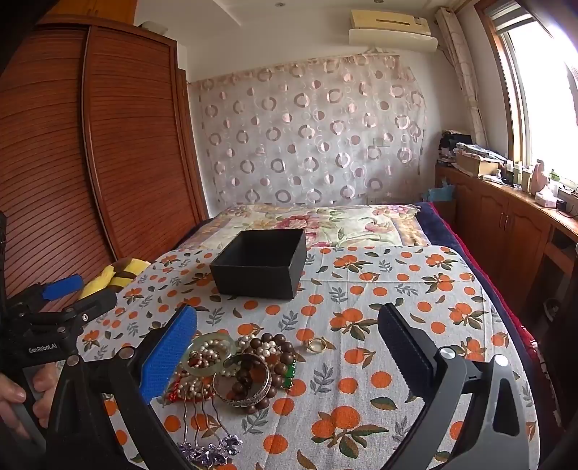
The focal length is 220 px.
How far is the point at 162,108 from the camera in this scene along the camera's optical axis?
999 millimetres

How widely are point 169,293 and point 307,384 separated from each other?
0.984 ft

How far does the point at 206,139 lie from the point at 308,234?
1.752 metres

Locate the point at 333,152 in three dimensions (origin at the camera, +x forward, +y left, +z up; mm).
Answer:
(1975, -438, 875)

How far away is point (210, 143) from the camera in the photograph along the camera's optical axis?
213.1 centimetres

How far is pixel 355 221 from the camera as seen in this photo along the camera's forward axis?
1.223 metres

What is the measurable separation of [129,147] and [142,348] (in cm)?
117.2

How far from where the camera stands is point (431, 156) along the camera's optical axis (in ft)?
5.760

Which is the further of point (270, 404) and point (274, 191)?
point (274, 191)

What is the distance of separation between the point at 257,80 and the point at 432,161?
6.307 feet

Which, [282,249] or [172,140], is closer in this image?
[282,249]

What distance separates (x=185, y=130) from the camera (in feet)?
4.048

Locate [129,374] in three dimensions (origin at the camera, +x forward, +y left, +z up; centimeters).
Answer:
(5.0, 5.3, -4.4)

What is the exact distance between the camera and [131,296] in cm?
36.5

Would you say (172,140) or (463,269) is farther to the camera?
(172,140)

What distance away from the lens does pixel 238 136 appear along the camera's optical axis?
205.4 cm

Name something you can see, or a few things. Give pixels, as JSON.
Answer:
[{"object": "pale green bangle", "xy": [208, 348]}, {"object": "empty black box", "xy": [260, 262]}, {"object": "metal bangle", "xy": [241, 385]}, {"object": "cluttered wooden cabinet", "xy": [506, 217]}, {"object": "gold ring", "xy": [316, 345]}]

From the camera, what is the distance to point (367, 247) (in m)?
0.415
